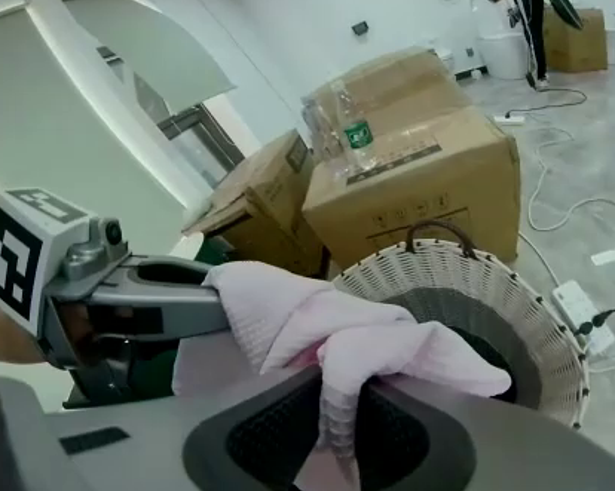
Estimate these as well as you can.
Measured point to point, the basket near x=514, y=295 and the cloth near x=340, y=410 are 314 millimeters apart.
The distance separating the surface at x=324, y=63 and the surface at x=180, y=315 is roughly 3245 millimeters.
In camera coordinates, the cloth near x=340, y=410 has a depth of 76 millimeters.
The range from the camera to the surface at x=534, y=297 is 190 millimeters.
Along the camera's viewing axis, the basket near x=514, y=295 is 230 millimeters out.
